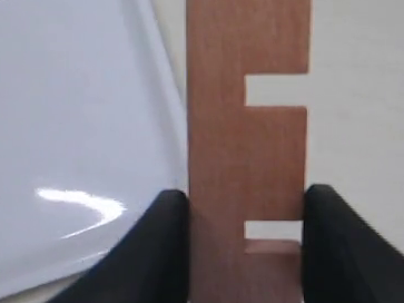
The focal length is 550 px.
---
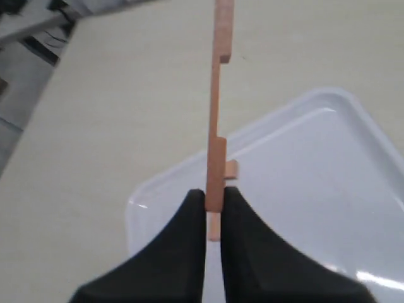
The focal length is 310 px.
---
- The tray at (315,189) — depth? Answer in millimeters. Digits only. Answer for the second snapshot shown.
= 263
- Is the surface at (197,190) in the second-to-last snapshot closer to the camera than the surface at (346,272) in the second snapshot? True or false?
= True
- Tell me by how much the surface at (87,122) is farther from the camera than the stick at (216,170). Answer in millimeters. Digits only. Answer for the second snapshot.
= 380
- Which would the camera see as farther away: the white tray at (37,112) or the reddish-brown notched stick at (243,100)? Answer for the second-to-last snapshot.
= white tray
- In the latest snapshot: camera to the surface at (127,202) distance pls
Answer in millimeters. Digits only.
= 365
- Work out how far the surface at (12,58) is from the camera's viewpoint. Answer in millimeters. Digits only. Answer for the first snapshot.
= 323
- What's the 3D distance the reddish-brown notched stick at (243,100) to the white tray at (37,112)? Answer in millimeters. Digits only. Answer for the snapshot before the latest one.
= 217
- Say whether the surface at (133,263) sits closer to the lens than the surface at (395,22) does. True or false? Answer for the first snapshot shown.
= True
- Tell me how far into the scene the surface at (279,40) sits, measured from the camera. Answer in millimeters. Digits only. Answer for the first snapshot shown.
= 110
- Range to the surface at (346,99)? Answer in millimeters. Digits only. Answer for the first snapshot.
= 274
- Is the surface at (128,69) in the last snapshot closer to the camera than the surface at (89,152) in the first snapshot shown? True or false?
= False
